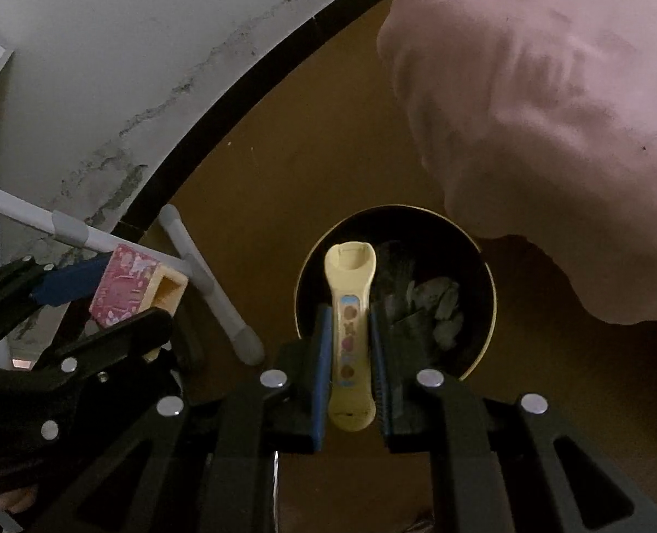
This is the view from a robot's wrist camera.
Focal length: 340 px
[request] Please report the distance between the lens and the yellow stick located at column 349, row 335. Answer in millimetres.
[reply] 113 mm
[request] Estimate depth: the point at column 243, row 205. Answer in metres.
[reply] 0.769 m
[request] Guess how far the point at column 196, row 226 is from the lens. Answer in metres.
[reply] 0.811 m
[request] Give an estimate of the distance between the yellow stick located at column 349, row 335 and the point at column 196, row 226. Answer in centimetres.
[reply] 78.9 cm
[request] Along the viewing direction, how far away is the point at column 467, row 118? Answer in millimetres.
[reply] 254 mm
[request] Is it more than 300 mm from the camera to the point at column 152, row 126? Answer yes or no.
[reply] yes
